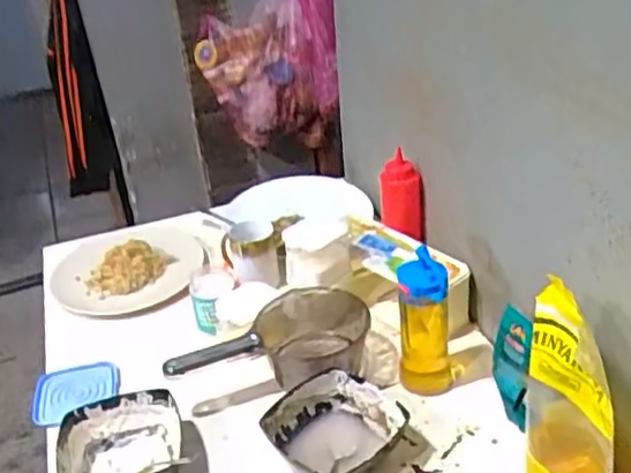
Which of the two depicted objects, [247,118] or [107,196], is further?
[107,196]

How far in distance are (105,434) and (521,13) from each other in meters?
0.826

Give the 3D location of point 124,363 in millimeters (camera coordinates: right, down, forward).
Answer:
(-291, 194, 1083)

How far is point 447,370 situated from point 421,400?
0.051m

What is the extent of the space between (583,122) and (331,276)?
40.0 cm

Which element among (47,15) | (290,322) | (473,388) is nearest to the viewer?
(473,388)

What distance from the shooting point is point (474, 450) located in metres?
0.847

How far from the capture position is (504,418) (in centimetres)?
87.2

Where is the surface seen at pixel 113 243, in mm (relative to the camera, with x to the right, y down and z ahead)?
(-349, 13, 1230)

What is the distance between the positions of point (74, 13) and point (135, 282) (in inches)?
50.09

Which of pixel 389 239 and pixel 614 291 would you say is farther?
pixel 389 239

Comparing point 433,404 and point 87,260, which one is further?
point 87,260

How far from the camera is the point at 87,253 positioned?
4.028ft

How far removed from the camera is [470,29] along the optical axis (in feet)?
3.745

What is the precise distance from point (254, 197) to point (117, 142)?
2.874 ft

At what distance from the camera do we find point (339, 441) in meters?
0.854

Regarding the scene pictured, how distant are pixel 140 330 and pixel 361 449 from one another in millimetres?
426

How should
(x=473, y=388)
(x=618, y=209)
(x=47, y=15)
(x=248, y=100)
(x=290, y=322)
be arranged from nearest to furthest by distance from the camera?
1. (x=618, y=209)
2. (x=473, y=388)
3. (x=290, y=322)
4. (x=248, y=100)
5. (x=47, y=15)

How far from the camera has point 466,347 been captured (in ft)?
3.331

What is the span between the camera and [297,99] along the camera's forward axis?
2.137 m

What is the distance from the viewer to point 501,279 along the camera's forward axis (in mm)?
941

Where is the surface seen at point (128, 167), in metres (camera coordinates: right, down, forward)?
(-0.575, -0.211, 2.192)

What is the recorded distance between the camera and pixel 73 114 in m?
2.313
